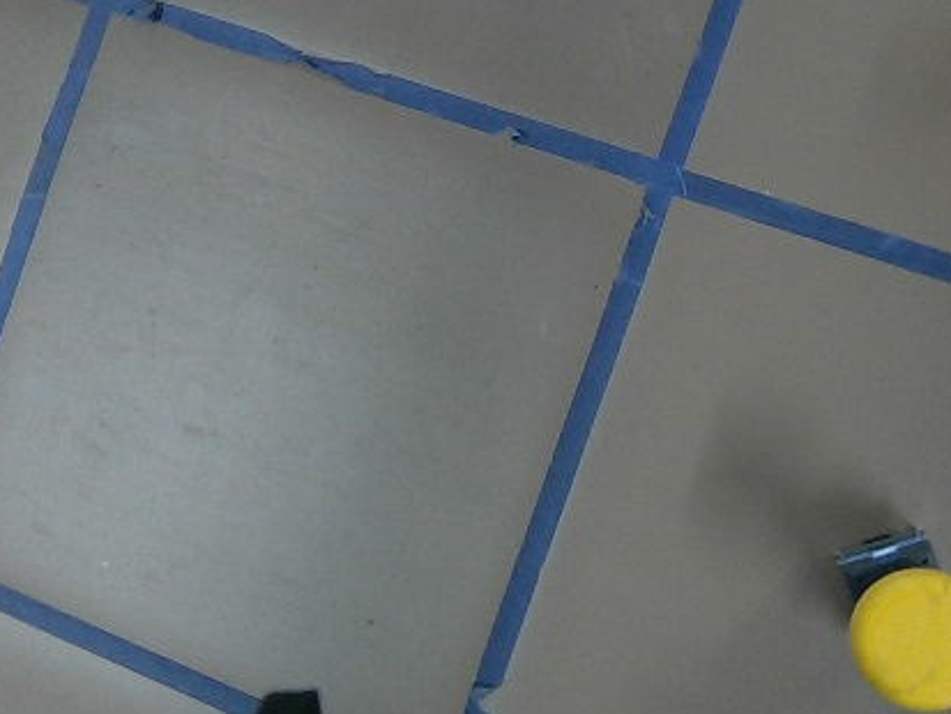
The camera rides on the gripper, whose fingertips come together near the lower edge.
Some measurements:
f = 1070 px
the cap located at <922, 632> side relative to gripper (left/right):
right
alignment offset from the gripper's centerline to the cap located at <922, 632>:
right 8.6 cm, down 4.1 cm
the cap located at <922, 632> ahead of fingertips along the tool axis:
12.8 cm
